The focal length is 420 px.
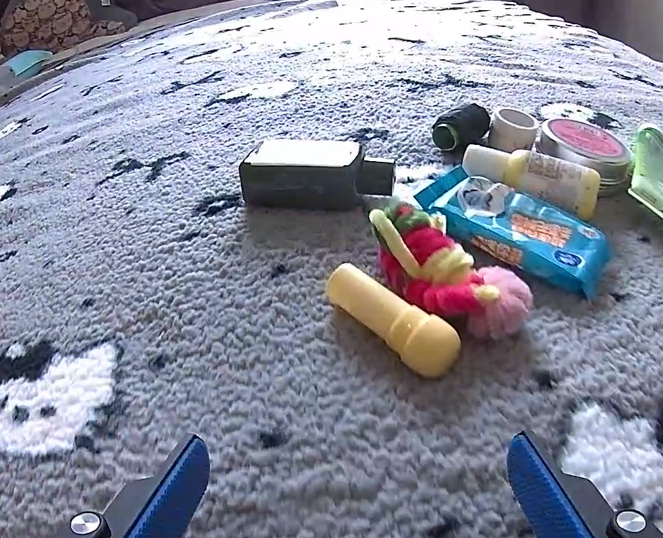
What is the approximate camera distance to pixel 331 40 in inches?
20.95

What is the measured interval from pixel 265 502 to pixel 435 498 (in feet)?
0.174

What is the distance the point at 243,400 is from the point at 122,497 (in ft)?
0.223

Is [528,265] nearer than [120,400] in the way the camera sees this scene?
No

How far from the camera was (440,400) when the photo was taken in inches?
5.22

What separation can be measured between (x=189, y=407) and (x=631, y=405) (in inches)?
6.47

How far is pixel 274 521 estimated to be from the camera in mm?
109

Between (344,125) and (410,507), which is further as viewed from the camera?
(344,125)

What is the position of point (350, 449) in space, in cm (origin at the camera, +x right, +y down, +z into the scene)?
(0.6, 5.7, 12.4)

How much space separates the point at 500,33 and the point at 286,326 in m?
0.666

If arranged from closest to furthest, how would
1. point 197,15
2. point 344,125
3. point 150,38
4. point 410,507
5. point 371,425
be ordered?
point 410,507 < point 371,425 < point 344,125 < point 150,38 < point 197,15

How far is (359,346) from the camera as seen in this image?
153mm

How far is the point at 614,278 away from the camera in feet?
0.559

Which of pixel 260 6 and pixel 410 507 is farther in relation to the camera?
pixel 260 6

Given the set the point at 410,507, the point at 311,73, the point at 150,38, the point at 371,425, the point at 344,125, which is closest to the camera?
the point at 410,507

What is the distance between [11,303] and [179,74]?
41.5 cm

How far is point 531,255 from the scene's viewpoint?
170 millimetres

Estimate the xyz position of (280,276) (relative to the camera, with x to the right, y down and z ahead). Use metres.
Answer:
(-0.023, 0.003, 0.185)

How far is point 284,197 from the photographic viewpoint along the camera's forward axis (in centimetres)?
21.9

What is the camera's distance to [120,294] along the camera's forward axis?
188 mm

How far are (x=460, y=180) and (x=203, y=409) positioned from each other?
17.0 centimetres

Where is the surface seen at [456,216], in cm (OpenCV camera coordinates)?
(5.9, -2.6, 19.2)

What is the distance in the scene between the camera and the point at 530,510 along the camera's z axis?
85 mm
